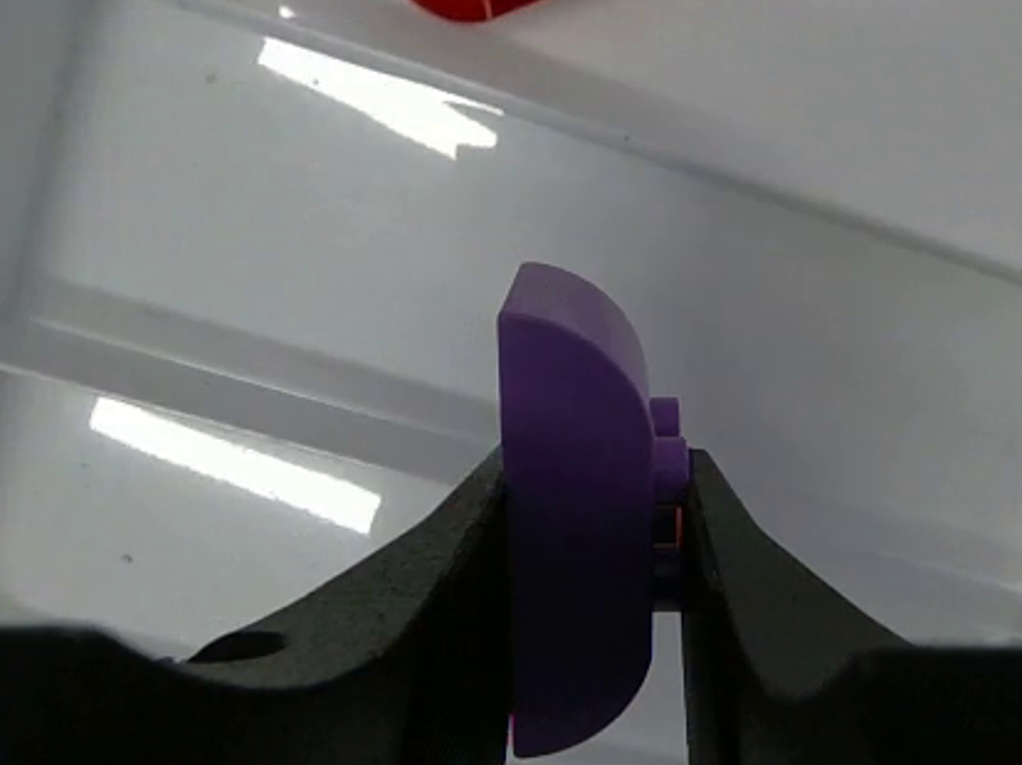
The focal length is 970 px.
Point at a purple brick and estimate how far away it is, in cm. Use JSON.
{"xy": [566, 391], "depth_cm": 11.8}
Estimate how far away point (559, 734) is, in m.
0.13
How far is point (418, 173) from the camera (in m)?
0.22
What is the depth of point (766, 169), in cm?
22.7
